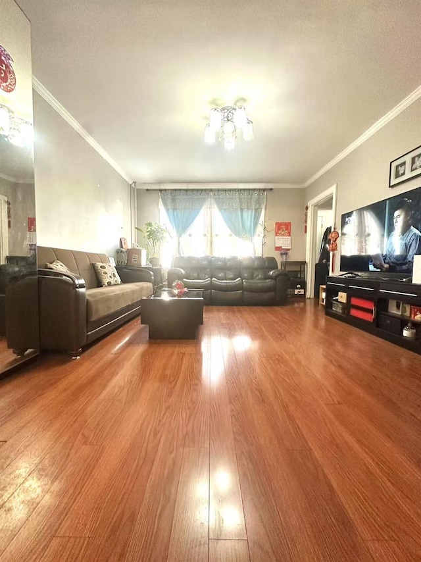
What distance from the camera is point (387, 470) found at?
0.85 m

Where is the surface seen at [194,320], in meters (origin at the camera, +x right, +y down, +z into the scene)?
(-0.15, 0.37, 2.29)

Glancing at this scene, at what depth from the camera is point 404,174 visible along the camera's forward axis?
2639 mm

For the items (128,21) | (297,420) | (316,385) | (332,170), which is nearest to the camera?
(297,420)

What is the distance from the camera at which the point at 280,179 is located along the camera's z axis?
5391mm

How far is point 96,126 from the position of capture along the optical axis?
3285mm

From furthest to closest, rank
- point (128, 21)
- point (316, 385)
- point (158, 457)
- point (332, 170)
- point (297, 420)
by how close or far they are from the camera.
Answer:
point (332, 170) > point (128, 21) > point (316, 385) > point (297, 420) > point (158, 457)

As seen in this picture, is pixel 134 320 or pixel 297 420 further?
pixel 134 320

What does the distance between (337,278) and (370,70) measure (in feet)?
7.30

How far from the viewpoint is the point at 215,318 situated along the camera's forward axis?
11.0ft

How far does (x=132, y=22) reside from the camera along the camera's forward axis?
5.96ft

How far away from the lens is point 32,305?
1.80 meters

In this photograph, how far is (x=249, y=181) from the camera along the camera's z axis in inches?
220

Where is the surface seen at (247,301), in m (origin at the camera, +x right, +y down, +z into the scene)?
(0.67, 0.38, 4.45)

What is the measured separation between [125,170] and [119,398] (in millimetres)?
4810

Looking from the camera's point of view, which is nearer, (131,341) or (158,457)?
(158,457)

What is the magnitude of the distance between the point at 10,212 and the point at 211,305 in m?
3.36

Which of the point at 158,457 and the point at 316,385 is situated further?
the point at 316,385

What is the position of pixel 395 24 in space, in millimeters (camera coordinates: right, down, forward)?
(1368, -1904, 1799)

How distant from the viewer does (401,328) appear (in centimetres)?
225

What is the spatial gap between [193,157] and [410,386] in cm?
428

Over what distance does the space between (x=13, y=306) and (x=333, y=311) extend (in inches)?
140

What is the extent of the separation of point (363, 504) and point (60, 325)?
198 centimetres
